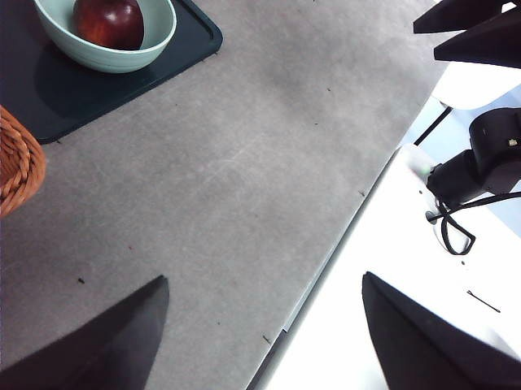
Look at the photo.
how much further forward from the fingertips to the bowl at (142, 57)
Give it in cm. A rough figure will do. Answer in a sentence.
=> In the pointing direction, the distance still to close between the jaws and the bowl at (142, 57) is 25 cm.
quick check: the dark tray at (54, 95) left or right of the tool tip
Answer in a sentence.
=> With respect to the fingers, the dark tray at (54, 95) is located on the left.
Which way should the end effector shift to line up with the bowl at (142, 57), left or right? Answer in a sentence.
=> To center on the bowl at (142, 57), the arm must translate left.
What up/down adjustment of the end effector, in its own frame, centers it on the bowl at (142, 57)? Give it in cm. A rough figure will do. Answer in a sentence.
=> In gripper coordinates, the vertical correction needed to align with the bowl at (142, 57) is 7 cm up.
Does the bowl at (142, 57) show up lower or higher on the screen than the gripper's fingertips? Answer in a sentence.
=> In the image, the bowl at (142, 57) appears higher than the gripper's fingertips.
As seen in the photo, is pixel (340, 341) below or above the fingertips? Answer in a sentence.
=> Pixel (340, 341) appears below the fingertips in the photo.
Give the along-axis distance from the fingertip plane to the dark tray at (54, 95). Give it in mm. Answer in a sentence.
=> Only counting the approach direction, the dark tray at (54, 95) is forward of the fingertip plane by 236 mm.
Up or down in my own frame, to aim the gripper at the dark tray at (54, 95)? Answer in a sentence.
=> In the tool frame, pointing straight at the dark tray at (54, 95) requires the gripper to move up.
